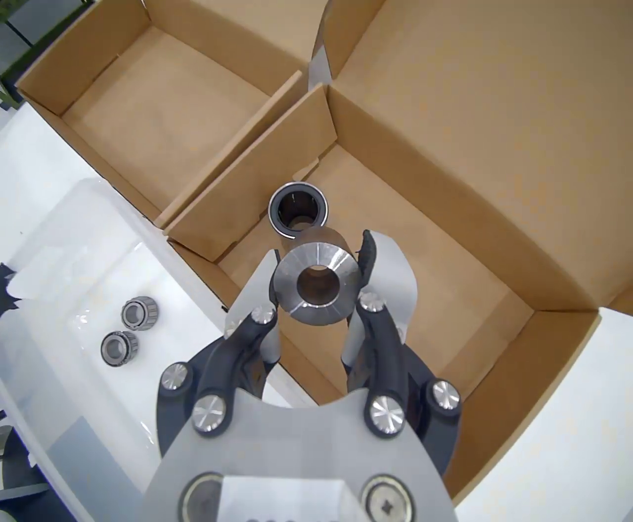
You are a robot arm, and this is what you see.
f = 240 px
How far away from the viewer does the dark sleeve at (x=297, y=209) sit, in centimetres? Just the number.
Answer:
22.2
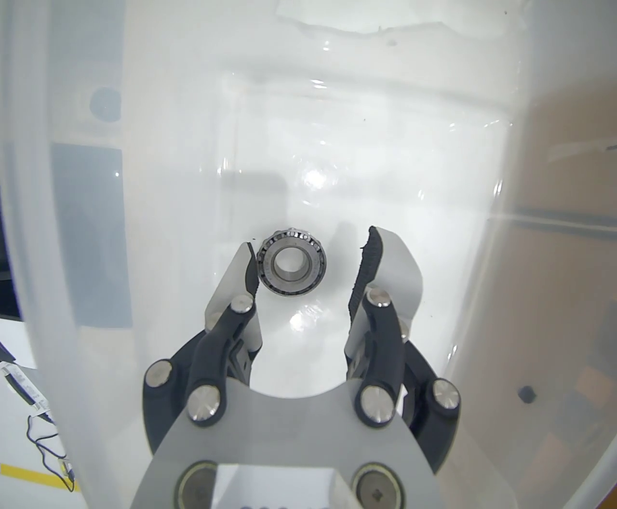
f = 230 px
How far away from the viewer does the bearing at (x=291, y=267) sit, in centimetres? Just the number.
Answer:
14.1
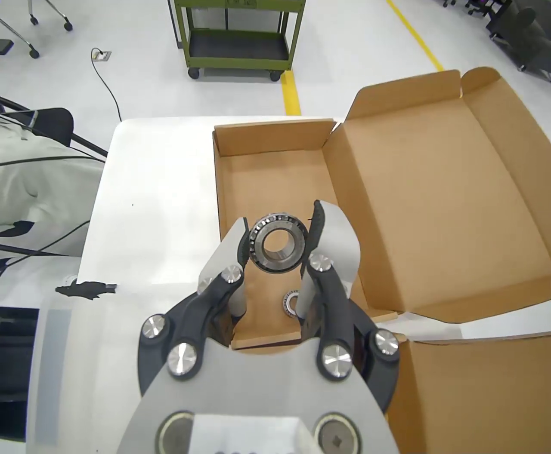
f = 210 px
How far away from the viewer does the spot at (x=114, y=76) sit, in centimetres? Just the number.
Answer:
120.0
